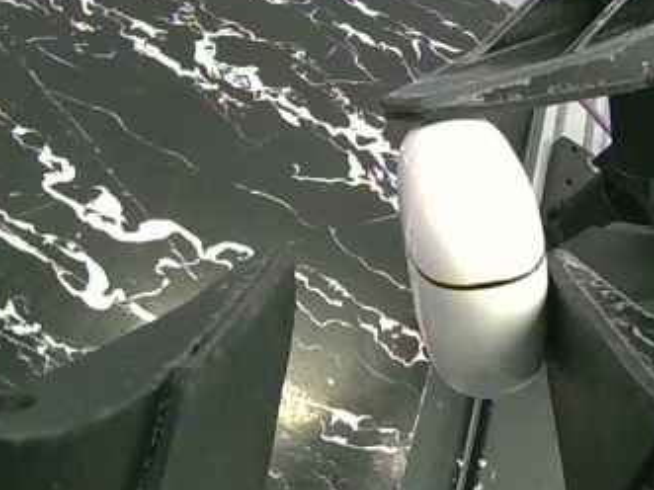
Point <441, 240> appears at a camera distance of 12 centimeters.
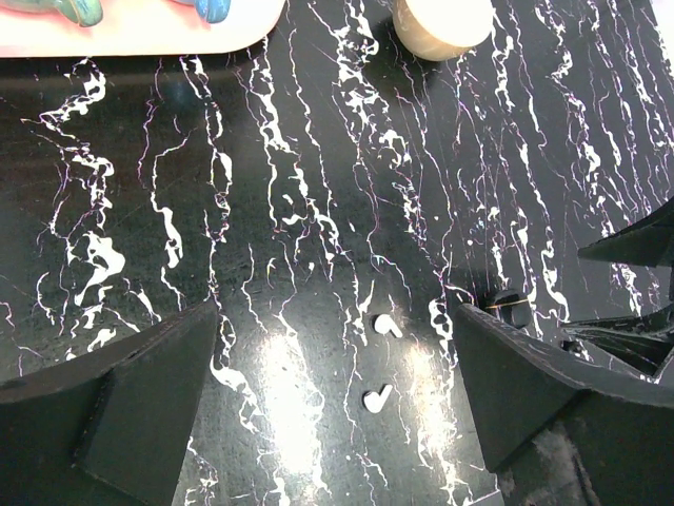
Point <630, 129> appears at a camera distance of 61 centimeters.
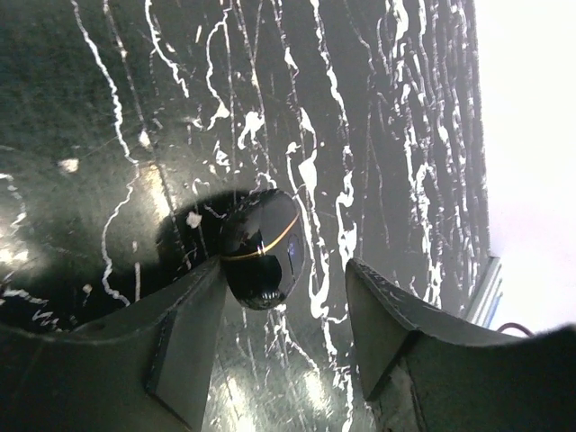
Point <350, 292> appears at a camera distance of 14 centimeters.
